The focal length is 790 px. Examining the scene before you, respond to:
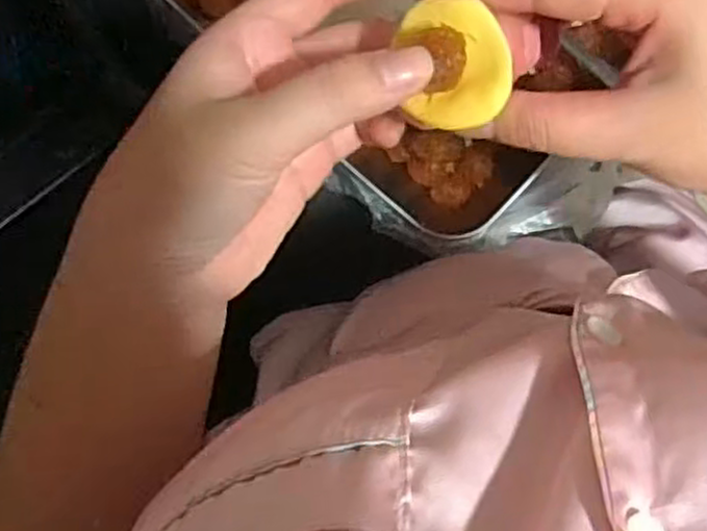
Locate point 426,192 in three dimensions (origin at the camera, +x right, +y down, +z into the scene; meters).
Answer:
(0.043, -0.044, 0.459)

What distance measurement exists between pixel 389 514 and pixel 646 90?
143 millimetres

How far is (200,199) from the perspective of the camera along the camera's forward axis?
242mm

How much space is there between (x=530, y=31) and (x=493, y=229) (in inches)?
6.76

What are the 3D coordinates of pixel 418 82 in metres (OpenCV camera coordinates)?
(0.019, -0.055, 0.232)

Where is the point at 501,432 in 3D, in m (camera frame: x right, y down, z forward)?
(0.040, 0.044, 0.212)

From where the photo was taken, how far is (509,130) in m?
0.25

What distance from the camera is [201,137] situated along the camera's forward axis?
240 mm

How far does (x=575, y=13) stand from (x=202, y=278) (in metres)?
0.14

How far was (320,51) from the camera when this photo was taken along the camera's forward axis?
10.78 inches

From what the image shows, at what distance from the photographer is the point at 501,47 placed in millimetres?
238

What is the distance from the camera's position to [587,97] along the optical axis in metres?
0.24

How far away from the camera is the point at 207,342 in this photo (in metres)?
0.28

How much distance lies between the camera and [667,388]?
0.662 ft

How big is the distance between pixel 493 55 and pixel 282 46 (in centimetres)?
7.4

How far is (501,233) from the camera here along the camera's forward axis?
433mm

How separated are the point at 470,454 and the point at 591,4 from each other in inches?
5.38

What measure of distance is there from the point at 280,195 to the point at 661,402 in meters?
0.15
